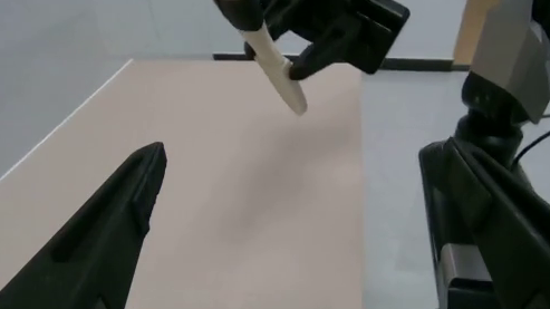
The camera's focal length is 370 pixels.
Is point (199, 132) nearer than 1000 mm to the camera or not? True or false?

true

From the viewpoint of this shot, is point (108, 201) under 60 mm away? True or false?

false

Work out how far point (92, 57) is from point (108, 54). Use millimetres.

61 mm

